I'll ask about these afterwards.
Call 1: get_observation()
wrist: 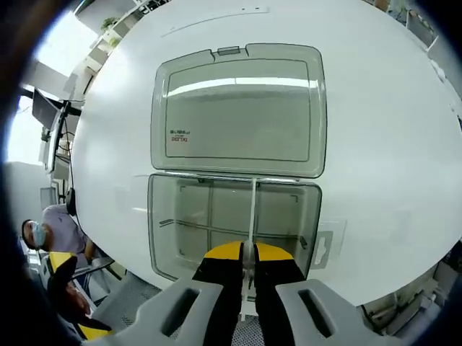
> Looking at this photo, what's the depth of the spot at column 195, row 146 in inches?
5.4 inches
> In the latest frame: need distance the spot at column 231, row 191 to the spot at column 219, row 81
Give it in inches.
4.5 inches
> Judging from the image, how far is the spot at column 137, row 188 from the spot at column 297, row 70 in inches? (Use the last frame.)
10.1 inches
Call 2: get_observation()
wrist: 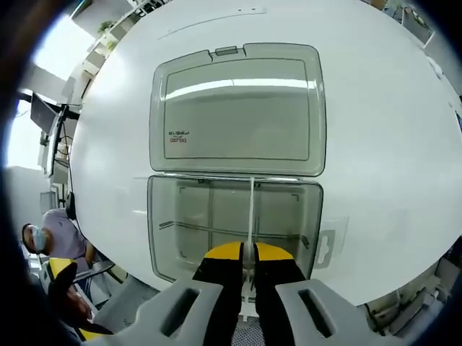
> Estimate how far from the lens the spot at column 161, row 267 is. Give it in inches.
5.2 inches
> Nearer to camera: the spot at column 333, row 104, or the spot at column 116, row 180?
The spot at column 333, row 104
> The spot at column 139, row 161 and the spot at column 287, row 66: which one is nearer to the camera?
The spot at column 287, row 66
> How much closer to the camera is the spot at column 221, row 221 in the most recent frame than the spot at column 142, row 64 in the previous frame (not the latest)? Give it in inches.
2.7 inches
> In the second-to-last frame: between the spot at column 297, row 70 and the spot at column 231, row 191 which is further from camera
The spot at column 231, row 191
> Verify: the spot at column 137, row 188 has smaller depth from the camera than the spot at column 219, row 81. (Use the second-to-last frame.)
No
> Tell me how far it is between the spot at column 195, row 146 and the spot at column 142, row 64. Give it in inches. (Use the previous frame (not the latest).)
12.9 inches
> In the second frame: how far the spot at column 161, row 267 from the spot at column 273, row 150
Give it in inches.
6.8 inches
